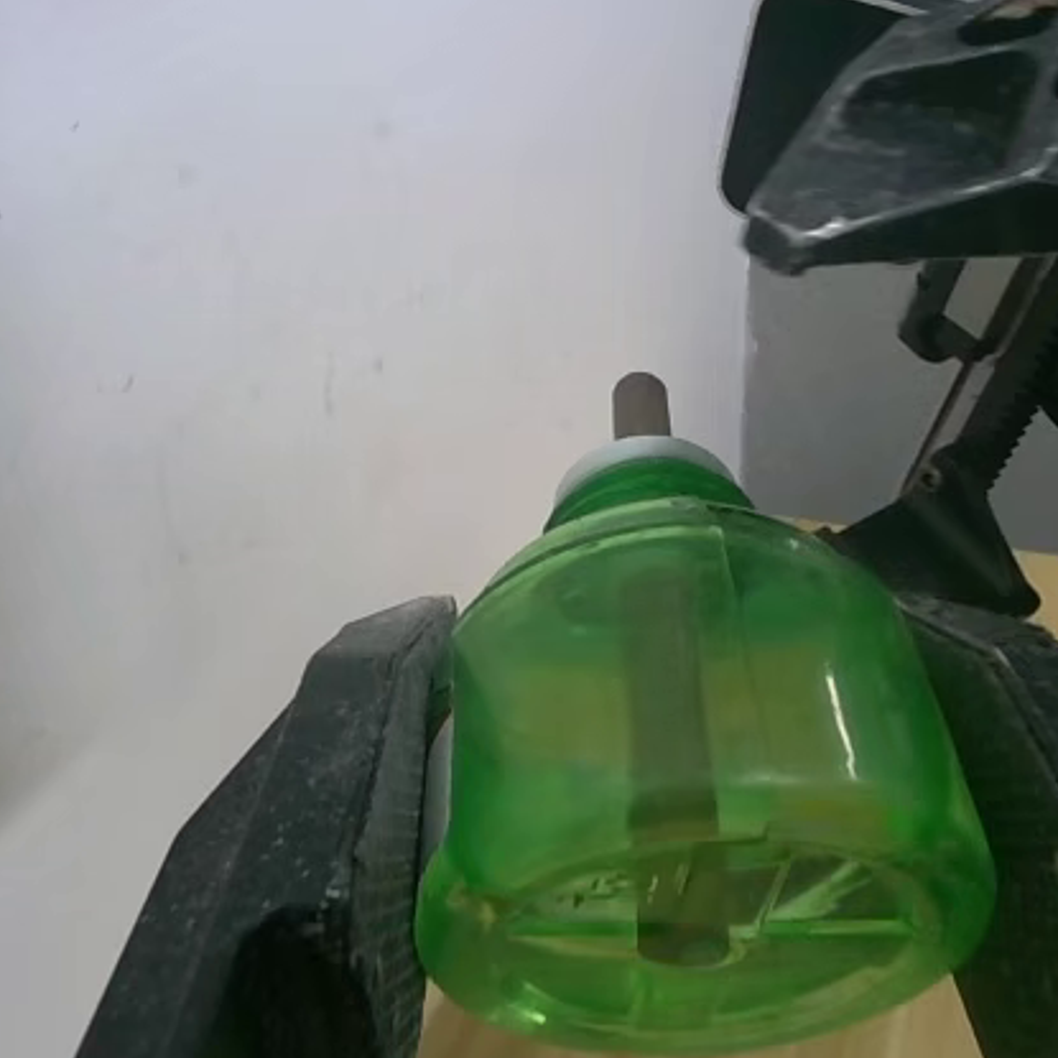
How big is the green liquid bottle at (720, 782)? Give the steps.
Physical span ≈ 4.3 cm
Endpoints: (686, 1050), (755, 514)
Span in pixels = √((755 − 686)² + (1050 − 514)²) = 540 px
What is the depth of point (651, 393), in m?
0.117
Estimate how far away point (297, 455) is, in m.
0.317
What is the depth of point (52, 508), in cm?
23.8
